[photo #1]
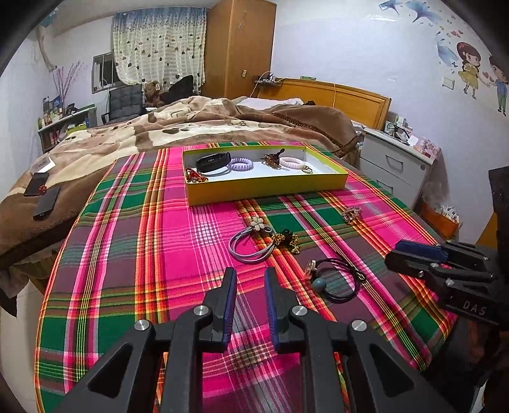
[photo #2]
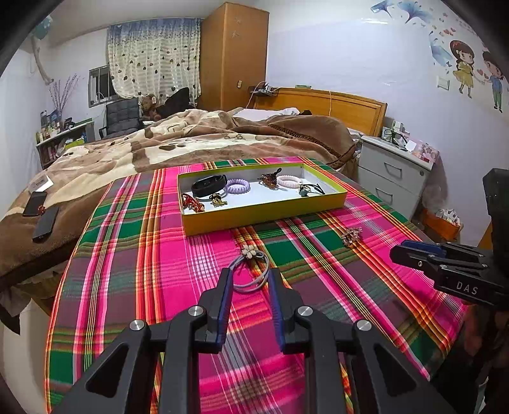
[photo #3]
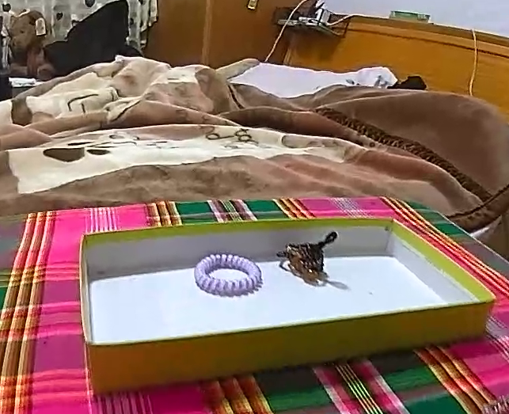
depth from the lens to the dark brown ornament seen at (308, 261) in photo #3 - 38.2 cm
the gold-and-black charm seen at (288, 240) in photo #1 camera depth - 20.7 cm
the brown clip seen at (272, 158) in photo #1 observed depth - 37.1 cm
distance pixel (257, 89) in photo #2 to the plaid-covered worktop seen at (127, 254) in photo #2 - 214.6 cm
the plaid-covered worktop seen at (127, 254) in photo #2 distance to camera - 20.9 cm
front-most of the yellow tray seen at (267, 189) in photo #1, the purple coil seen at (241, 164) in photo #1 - The yellow tray
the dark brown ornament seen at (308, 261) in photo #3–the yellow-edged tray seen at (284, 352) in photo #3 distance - 12.2 cm
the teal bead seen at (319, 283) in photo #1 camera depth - 15.8 cm
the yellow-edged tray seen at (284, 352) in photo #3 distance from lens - 27.0 cm
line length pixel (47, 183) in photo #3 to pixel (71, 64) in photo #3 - 178.0 cm
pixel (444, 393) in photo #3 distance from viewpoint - 26.3 cm
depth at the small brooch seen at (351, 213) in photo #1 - 26.0 cm
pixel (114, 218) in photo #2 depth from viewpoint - 26.8 cm
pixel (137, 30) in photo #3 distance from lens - 259.5 cm
